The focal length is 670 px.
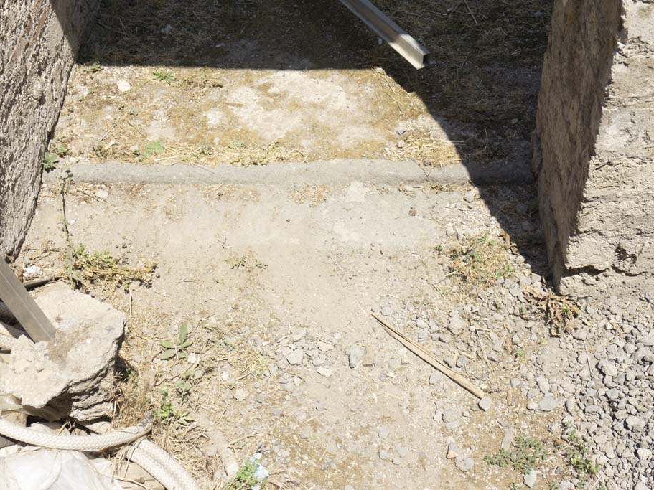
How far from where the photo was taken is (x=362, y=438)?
3.43 m

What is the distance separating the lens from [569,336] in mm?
3668

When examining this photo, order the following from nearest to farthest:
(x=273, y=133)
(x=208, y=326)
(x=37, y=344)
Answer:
(x=37, y=344) → (x=208, y=326) → (x=273, y=133)

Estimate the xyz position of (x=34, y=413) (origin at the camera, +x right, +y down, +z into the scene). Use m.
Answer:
(-1.37, 0.79, 3.13)

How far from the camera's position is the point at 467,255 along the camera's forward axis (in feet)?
13.3

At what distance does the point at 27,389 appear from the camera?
9.63ft

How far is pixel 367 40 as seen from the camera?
553 centimetres

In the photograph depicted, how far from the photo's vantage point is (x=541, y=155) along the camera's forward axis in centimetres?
430

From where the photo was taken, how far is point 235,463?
3.34m

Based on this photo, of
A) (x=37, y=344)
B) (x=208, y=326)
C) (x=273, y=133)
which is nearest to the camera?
(x=37, y=344)

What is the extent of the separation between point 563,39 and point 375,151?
1452 mm

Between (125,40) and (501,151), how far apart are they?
3.16 meters

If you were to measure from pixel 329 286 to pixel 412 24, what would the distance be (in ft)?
9.00

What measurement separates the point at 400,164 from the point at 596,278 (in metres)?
1.51

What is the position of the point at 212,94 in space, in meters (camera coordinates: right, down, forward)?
(-0.87, -1.15, 5.11)

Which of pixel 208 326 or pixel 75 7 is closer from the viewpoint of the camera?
pixel 208 326

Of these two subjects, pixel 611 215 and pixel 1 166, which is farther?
pixel 1 166

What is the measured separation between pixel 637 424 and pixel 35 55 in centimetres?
432

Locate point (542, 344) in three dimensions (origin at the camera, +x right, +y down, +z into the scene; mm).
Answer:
(1173, 540, 3676)

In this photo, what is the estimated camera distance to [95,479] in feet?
9.79

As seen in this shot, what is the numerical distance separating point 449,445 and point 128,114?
326cm

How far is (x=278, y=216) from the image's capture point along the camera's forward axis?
171 inches
